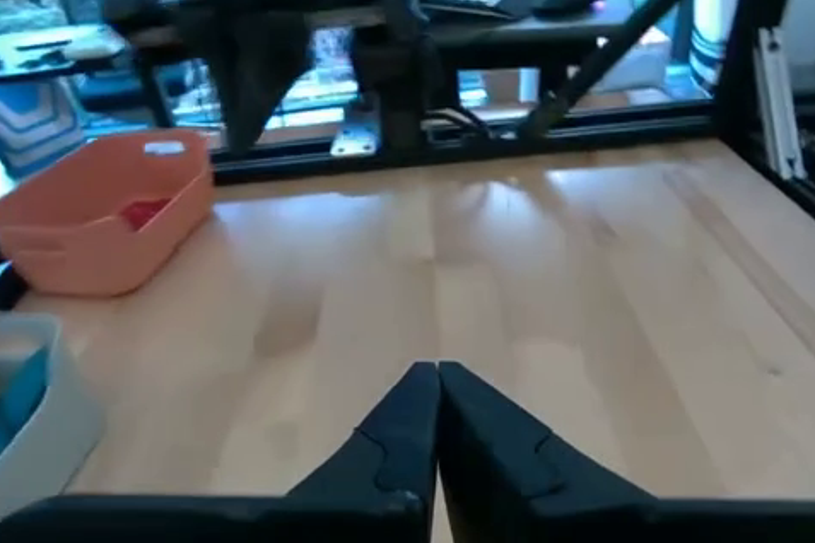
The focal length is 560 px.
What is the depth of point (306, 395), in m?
0.367
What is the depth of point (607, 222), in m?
0.490
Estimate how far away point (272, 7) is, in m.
0.314
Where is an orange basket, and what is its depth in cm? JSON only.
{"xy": [135, 200], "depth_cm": 62.2}
